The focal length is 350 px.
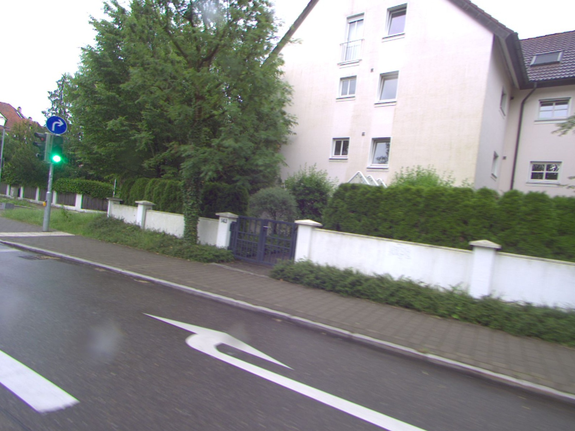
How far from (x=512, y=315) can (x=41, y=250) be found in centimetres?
1012

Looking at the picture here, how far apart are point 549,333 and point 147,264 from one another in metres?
8.02

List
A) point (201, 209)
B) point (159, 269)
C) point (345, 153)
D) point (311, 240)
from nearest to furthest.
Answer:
point (159, 269) < point (311, 240) < point (201, 209) < point (345, 153)

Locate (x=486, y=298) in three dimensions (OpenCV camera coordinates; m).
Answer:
(3.60, 1.44, 6.22)

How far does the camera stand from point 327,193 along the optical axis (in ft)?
43.0

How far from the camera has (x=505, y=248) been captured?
22.1 ft

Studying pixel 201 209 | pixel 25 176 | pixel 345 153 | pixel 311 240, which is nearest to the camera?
pixel 311 240

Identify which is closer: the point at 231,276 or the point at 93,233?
the point at 231,276

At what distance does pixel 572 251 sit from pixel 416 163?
26.1 feet

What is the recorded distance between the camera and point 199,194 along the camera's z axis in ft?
33.6

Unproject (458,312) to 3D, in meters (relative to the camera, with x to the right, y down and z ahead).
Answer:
(3.03, 1.65, 6.10)

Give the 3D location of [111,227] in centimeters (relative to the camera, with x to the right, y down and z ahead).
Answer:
(-631, 42, 1304)

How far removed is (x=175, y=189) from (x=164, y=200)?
1.82 ft

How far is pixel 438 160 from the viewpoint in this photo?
13.2m

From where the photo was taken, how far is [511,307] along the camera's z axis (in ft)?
19.2

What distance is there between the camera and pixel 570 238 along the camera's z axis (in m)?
6.30

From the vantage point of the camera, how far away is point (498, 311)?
588 cm

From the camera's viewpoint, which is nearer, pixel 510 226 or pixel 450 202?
pixel 510 226

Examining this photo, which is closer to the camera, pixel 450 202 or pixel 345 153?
pixel 450 202

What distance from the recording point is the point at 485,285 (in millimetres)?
6533

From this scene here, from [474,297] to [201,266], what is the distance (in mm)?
6184

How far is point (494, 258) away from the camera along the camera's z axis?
21.2ft

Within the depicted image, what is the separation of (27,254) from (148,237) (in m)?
2.99
